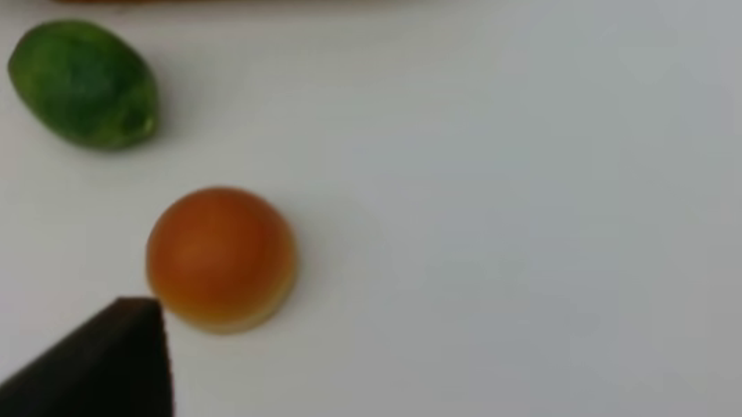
> Looking from the green fruit near [85, 85] in the image, is the red-orange peach-like fruit near [221, 256] up or down?
[A] down
[B] up
[A] down
> Relative to the green fruit near [85, 85], which way is the red-orange peach-like fruit near [221, 256] in the photo: right or left?
[A] right
[B] left
[A] right
